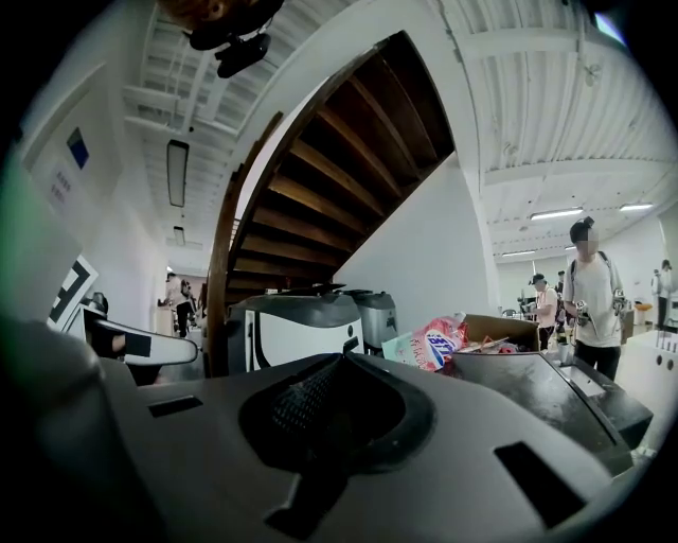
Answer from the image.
[request] Which is further off, the surface at (x=295, y=325) or the wooden staircase at (x=317, y=179)? Answer 'none' if you can't see it.
[reply] The wooden staircase at (x=317, y=179)
[request] Under 1 meter from the camera, the surface at (x=379, y=205)? Reply YES or NO.
[reply] NO
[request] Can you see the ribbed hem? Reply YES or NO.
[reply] NO
[request] Which of the surface at (x=470, y=297) or the surface at (x=302, y=343) is the shorter distance from the camera?
[reply] The surface at (x=302, y=343)
